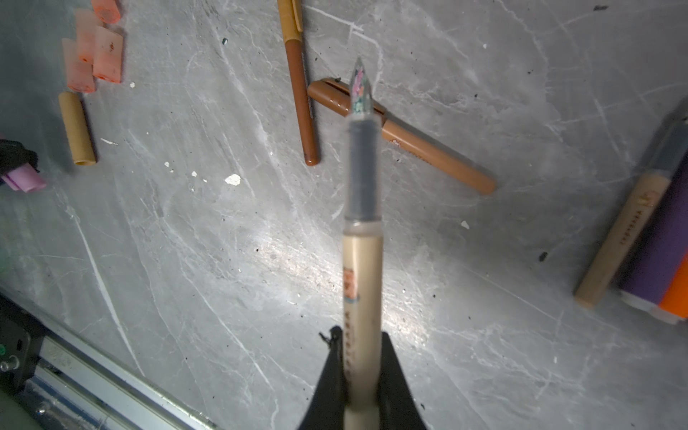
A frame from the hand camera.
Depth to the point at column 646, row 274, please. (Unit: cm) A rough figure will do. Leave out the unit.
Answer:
14
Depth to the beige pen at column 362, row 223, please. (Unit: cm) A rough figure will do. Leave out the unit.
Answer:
7
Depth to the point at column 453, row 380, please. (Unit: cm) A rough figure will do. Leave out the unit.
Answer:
17
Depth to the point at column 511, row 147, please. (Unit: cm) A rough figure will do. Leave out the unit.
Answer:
16
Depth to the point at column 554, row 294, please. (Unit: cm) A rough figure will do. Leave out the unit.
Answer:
16
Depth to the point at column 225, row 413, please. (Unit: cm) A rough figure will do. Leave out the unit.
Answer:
20
